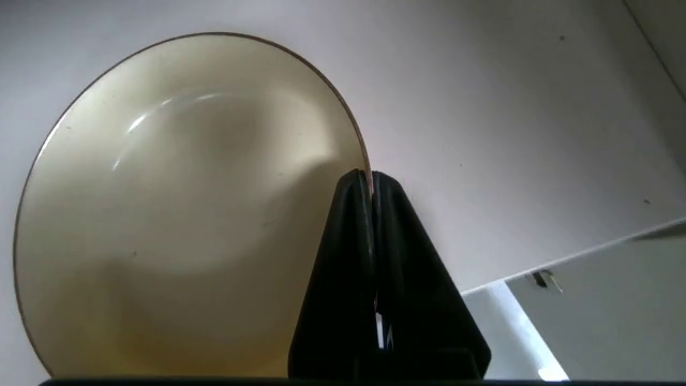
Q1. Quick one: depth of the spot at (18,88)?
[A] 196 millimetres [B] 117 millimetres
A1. A

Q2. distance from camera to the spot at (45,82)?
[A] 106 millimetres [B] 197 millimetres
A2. B

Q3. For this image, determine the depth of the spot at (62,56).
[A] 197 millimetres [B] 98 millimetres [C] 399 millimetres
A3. A

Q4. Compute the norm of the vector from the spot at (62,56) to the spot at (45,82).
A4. 17 millimetres

